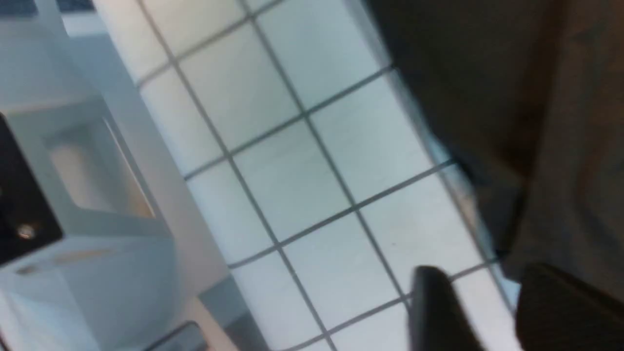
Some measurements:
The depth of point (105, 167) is 40 cm.
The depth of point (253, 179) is 21 cm.
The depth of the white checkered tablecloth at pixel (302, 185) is 21 cm.
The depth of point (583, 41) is 18 cm.
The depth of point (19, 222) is 23 cm.
